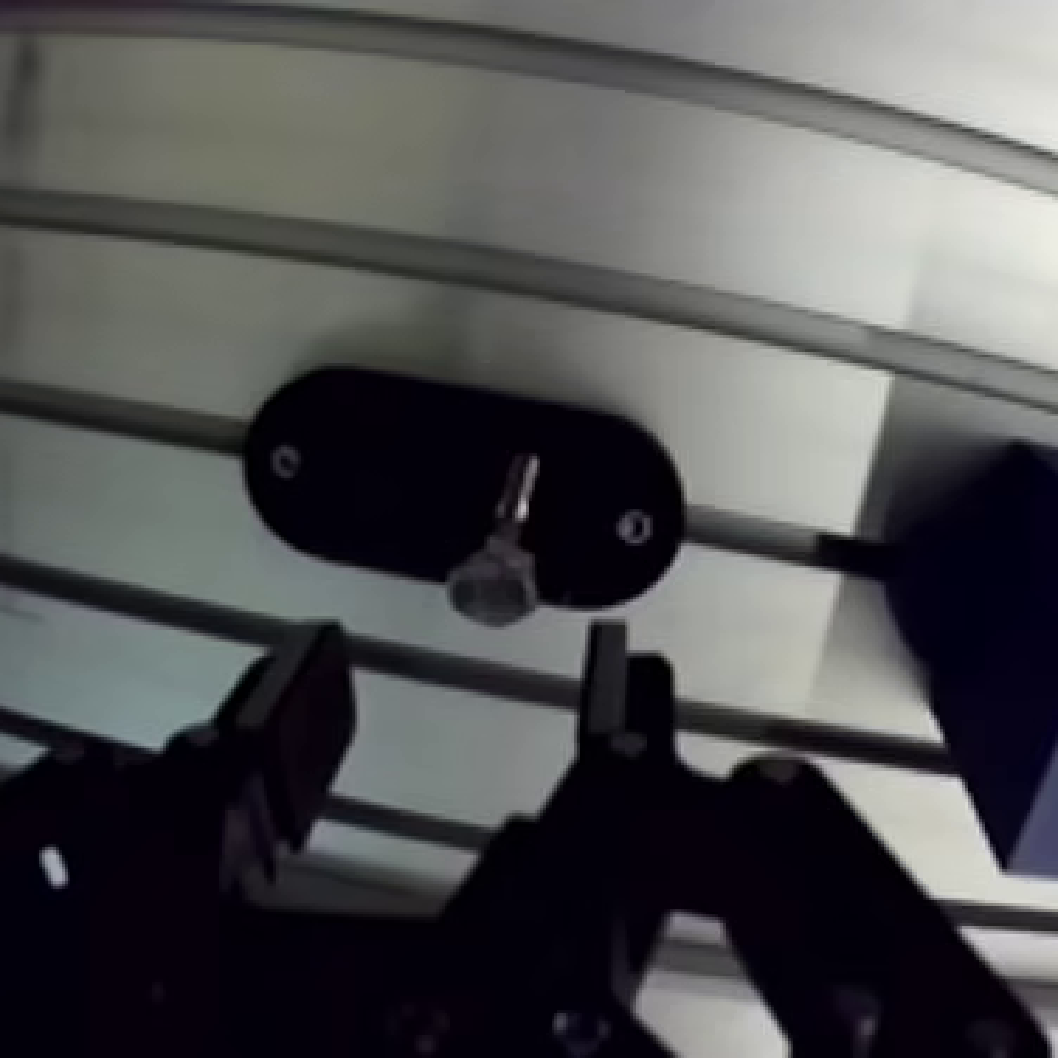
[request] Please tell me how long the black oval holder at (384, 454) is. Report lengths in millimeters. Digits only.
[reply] 104
